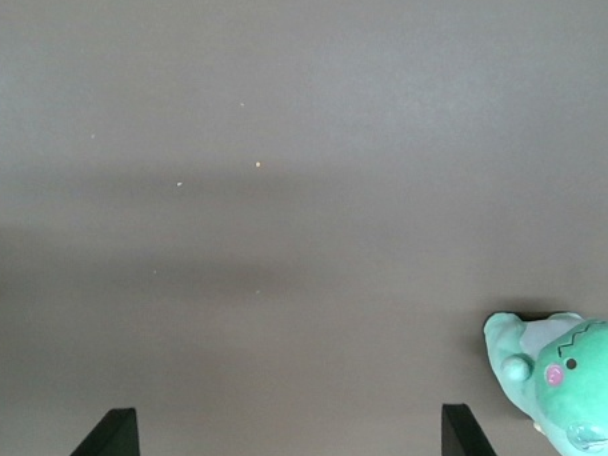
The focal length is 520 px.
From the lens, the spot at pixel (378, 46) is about fifty centimetres away.
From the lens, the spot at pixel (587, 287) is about fifty-three centimetres away.
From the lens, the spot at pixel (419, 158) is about fifty-one centimetres away.
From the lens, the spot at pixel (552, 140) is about fifty centimetres away.
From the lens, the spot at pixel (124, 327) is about fifty-seven centimetres away.
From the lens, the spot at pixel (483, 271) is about fifty-three centimetres away.
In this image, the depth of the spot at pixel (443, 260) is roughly fifty-three centimetres.
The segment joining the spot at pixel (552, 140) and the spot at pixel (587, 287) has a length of sixteen centimetres.
